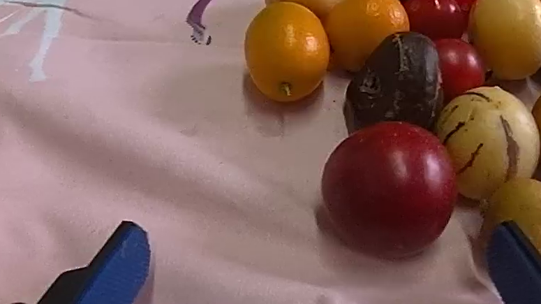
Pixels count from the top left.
**When the wrist drifts right in the image from above the red apple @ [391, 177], is it going toward or away from the pale speckled fruit @ [507, 15]?**
Toward

**In a mirror-image copy of the picture, is the pale speckled fruit @ [507, 15] farther left than the red apple?**
Yes

